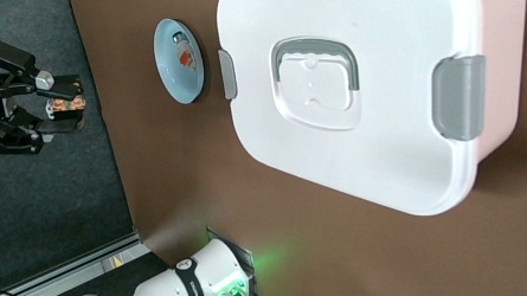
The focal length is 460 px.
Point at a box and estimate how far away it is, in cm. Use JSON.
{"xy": [359, 101], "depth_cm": 43.5}
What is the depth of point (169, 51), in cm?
100.6
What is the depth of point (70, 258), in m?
1.665
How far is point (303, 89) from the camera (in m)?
0.490
